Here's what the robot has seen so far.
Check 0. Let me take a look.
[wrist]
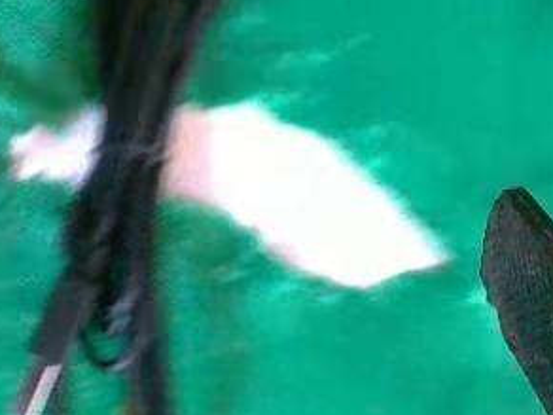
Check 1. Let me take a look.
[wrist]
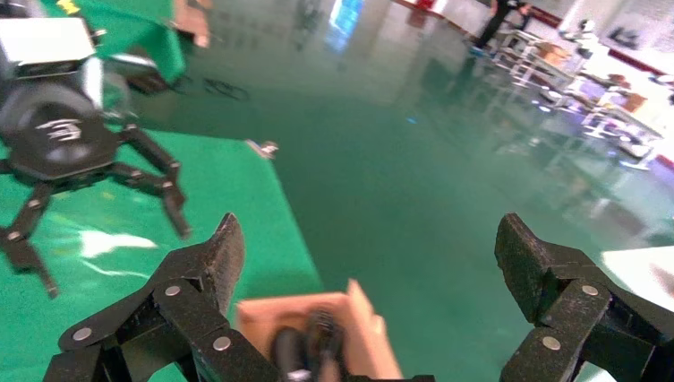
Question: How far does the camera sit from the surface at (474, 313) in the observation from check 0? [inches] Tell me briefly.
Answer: Looks like 10.0 inches.

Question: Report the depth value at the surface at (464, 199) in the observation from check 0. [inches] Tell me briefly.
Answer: 10.0 inches or so.

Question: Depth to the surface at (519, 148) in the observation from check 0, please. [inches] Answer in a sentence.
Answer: The depth is 10.3 inches.

